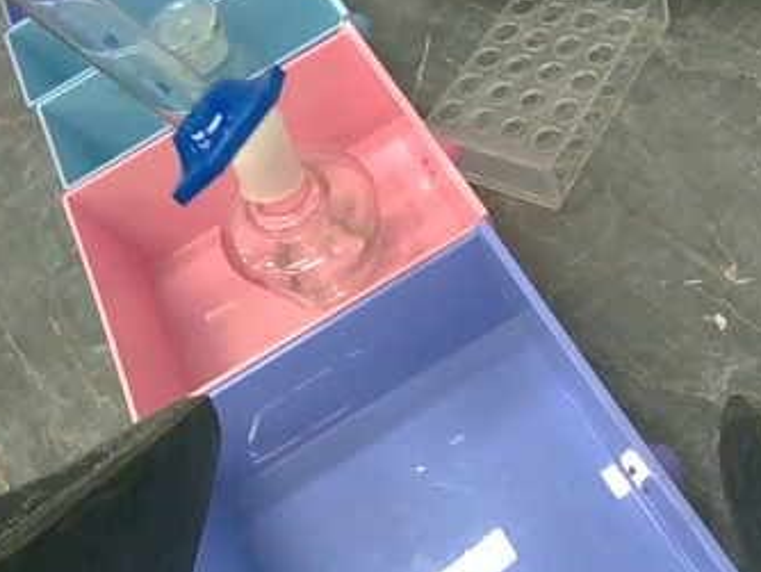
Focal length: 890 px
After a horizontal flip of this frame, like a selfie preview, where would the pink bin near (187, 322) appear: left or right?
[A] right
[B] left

A

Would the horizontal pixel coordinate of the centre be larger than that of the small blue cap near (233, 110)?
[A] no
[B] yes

B

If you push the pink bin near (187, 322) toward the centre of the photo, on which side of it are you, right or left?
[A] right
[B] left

B

